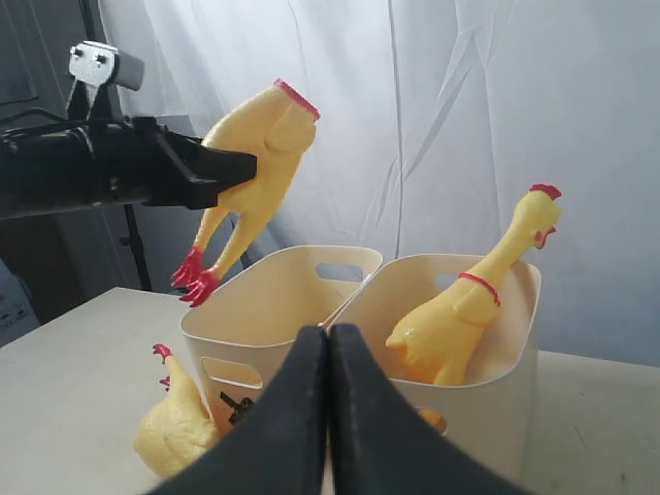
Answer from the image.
[INFO] depth of the spot at 390,145 (inches): 32
[INFO] depth of the spot at 488,410 (inches): 16
[INFO] depth of the spot at 529,275 (inches): 22
[INFO] depth of the spot at 47,429 (inches): 27
[INFO] depth of the spot at 396,234 (inches): 34
